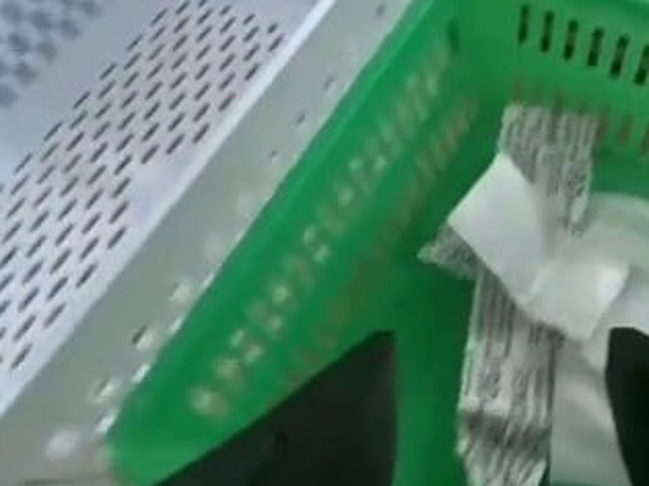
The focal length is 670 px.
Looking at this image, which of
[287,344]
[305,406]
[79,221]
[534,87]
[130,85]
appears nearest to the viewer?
[305,406]

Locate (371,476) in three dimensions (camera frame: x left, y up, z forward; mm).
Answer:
(-6, -29, 84)

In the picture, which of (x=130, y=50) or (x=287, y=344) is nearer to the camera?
(x=287, y=344)

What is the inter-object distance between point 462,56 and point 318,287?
0.076 metres

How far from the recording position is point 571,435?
152 mm

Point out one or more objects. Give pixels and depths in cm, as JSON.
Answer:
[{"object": "white perforated basket", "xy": [25, 114], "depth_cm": 25.3}, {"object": "green basket", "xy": [396, 196], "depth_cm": 18.3}]

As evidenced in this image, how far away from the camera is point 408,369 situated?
18.1 cm

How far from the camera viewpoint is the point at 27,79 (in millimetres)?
252

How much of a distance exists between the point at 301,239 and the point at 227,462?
0.308 ft

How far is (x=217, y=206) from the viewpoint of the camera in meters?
0.133

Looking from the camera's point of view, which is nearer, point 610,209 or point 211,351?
point 211,351

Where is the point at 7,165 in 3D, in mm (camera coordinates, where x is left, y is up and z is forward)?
(105, 26, 249)

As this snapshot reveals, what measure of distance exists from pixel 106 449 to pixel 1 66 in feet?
0.523

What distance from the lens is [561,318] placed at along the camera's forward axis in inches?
6.46

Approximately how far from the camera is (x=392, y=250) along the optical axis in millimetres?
189

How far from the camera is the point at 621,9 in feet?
0.514

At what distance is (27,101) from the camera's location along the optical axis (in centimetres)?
25.3

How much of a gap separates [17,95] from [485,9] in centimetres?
16.6
